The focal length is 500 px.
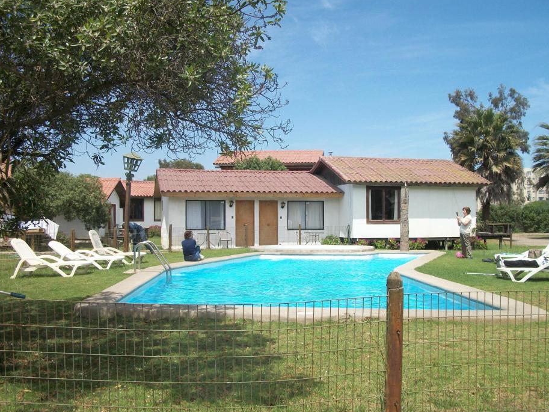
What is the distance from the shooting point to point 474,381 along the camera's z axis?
4825mm

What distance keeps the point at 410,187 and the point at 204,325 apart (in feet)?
61.5

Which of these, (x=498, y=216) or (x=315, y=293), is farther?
(x=498, y=216)

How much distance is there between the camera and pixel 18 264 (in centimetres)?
1284

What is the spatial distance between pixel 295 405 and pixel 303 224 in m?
21.8

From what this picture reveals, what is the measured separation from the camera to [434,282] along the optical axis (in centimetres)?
1070

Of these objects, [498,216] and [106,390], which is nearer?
[106,390]

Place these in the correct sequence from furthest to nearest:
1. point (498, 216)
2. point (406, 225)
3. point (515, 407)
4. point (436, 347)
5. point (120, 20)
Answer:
point (498, 216)
point (406, 225)
point (436, 347)
point (120, 20)
point (515, 407)

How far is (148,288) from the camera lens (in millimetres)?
11776

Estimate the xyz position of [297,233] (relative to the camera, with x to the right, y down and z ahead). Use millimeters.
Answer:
(1168, 1414, 25192)

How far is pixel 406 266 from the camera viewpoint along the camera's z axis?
1421cm

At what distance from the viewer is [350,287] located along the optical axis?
13.1 m

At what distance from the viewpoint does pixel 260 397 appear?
12.9ft

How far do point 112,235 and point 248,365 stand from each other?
28.2 m

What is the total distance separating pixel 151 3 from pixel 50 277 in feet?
31.5

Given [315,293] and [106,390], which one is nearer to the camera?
[106,390]

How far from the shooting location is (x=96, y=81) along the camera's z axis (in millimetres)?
5906

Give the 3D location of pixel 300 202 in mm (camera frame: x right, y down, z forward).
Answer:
(1364, -180, 25440)

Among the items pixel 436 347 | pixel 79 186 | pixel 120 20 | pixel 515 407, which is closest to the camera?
pixel 515 407

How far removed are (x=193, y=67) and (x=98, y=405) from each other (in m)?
3.45

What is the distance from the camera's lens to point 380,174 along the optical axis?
24.1m

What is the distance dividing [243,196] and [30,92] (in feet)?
60.5

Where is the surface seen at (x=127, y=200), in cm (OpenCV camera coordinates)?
(-564, -20, 1919)
